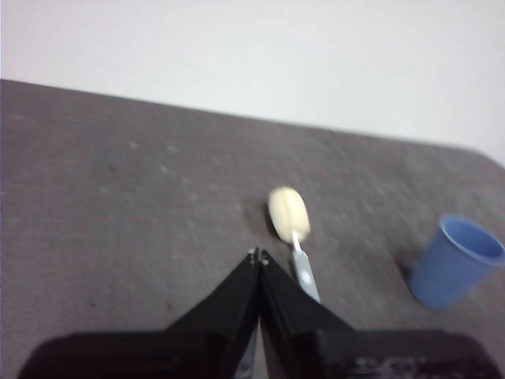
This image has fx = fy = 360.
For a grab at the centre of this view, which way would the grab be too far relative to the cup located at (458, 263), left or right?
left

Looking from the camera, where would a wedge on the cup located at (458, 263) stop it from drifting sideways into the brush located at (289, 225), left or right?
left

